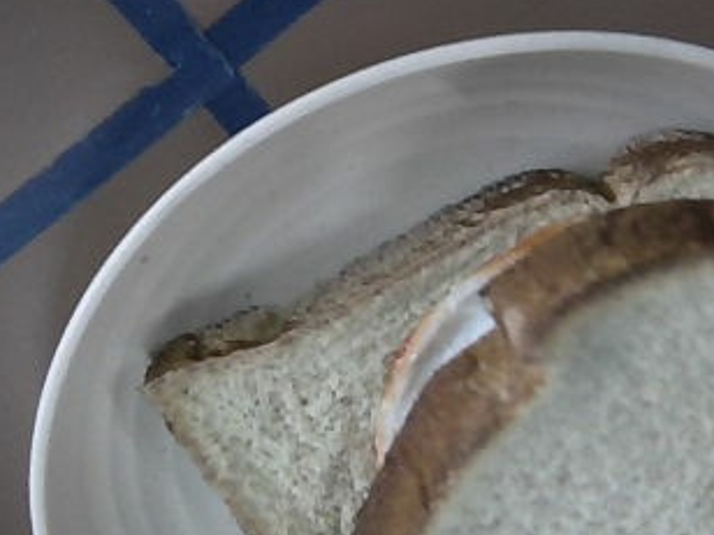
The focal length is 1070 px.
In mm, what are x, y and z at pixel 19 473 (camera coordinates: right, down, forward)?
(-76, 46, 242)

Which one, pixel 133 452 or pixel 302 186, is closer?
pixel 302 186

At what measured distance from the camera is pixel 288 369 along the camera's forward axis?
21.5 centimetres

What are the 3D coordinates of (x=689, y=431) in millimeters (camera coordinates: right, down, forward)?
(60, 30, 198)

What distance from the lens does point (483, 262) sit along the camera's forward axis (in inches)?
8.16

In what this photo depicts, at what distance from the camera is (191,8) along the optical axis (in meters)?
0.198

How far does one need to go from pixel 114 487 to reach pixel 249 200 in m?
0.072

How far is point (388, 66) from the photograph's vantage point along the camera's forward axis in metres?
0.179

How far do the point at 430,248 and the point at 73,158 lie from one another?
7.2 centimetres

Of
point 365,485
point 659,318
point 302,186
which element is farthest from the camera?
point 365,485

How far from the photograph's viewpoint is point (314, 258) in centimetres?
22.0

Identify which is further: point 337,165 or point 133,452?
point 133,452

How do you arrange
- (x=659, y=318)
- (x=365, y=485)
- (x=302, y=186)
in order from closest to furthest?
(x=659, y=318) < (x=302, y=186) < (x=365, y=485)

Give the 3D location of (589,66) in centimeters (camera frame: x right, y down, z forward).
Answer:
(4.2, -3.7, 19.4)

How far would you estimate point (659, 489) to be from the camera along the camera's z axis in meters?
0.204

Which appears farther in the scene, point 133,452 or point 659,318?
point 133,452

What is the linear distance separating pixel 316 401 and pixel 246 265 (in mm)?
31

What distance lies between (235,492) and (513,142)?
9.2 cm

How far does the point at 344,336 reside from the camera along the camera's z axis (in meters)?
0.212

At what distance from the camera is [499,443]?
0.638 feet

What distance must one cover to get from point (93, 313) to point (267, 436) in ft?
0.147

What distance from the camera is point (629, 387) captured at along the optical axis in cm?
19.2
